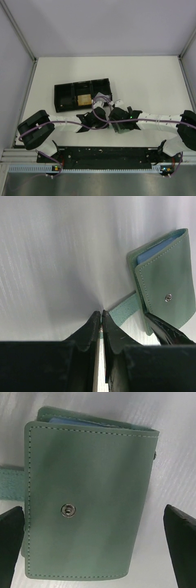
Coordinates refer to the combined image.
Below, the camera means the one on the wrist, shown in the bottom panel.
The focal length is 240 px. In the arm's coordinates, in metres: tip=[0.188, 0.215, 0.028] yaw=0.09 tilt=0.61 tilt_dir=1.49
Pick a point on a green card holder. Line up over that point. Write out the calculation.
Green card holder: at (89, 495)
Spot straight below the gripper: (95, 511)
Gap right in the image ≈ -0.004 m
Gap up in the image ≈ 0.011 m
Image right, in the arm's axes = (cos(yaw), sin(yaw)) = (cos(0.09), sin(0.09)) = (0.996, 0.090)
Image up, in the arm's axes = (-sin(yaw), cos(yaw)) = (-0.090, 0.996)
Move = gap right × image right + gap up × image up = -0.004 × (0.996, 0.090) + 0.011 × (-0.090, 0.996) = (-0.005, 0.011) m
Goal = tip + move = (0.188, 0.215) + (-0.005, 0.011) = (0.183, 0.226) m
Distance to move = √((-0.005)² + 0.011²) = 0.012 m
Already lined up (within 0.02 m)? 0.012 < 0.02, so yes
